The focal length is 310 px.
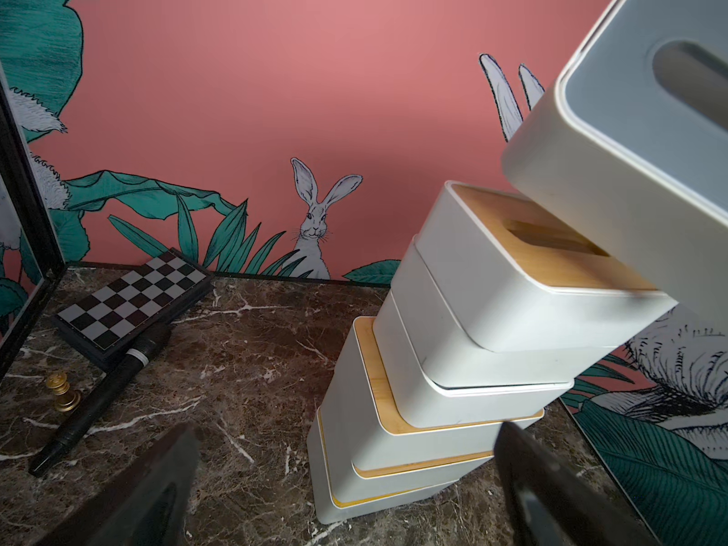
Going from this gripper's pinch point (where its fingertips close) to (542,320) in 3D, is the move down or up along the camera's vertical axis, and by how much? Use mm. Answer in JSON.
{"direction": "up", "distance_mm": 20}

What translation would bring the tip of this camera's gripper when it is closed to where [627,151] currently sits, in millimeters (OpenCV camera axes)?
(127, -100, 51)

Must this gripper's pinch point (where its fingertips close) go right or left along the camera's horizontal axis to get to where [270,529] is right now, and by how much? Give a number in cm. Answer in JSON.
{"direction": "left", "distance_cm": 12.5}

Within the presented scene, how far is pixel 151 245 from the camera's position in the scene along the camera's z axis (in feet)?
2.135

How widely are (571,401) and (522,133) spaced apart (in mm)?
896

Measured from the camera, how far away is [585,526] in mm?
66

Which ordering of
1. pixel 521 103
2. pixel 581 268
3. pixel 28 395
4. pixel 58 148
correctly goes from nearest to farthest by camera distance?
pixel 581 268 → pixel 28 395 → pixel 58 148 → pixel 521 103

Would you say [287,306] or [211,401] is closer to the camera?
[211,401]

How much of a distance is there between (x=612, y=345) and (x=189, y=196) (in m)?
0.693

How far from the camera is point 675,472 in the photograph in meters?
0.662

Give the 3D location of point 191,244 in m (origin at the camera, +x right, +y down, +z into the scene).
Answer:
(-0.400, -0.062, 0.676)

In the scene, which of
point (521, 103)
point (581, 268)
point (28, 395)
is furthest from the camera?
point (521, 103)

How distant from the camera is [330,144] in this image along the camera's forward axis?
62.4 cm

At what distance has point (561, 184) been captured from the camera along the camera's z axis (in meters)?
0.170

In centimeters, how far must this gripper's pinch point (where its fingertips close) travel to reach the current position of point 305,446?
48.7

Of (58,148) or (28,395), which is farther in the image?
(58,148)

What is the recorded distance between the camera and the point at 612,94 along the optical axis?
16.1cm

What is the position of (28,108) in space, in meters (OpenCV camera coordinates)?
(-0.540, -0.248, 0.444)

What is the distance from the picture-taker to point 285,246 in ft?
2.461

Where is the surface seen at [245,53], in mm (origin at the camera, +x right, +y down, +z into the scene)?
(-200, -342, 488)

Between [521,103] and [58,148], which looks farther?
[521,103]

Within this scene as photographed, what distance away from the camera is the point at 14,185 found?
478 mm

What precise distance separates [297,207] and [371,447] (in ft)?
1.690

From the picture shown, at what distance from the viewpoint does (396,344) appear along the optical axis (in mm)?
309

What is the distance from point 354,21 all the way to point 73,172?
1.850 ft

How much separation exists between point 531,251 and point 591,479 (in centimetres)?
72.1

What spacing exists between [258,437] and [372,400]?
304 millimetres
